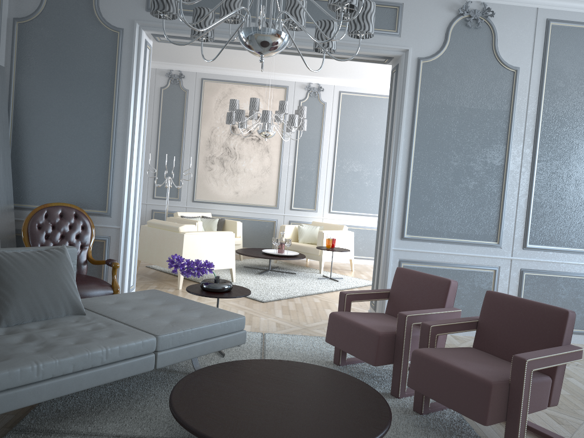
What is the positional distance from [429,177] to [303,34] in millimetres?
1494

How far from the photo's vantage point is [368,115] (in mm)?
7622

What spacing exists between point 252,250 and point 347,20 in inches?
180

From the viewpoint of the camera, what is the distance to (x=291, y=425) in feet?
5.92

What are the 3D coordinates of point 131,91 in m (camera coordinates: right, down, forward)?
(-1.23, -0.91, 3.87)

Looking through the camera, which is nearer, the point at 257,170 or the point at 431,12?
the point at 431,12

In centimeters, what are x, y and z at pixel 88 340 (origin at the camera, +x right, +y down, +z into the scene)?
(-86, 55, 212)

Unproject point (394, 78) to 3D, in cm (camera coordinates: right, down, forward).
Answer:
(84, -108, 416)

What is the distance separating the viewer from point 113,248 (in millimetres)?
3936

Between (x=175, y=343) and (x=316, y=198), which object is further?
(x=316, y=198)

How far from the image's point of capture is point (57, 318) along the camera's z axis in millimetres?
2390

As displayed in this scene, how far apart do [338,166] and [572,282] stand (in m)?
4.05

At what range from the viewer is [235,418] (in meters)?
1.82

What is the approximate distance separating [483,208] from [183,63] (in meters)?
5.00

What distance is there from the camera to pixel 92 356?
2014mm

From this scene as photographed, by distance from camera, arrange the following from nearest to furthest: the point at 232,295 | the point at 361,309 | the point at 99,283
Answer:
the point at 232,295 → the point at 99,283 → the point at 361,309

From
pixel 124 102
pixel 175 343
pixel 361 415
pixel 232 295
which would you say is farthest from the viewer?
pixel 124 102

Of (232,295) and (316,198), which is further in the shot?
(316,198)

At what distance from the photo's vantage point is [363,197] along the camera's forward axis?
7.68 m

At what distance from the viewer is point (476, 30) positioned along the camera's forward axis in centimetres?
399

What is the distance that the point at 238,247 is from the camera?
697 cm

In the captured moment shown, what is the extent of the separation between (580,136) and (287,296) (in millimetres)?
2922

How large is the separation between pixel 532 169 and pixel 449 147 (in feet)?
2.32
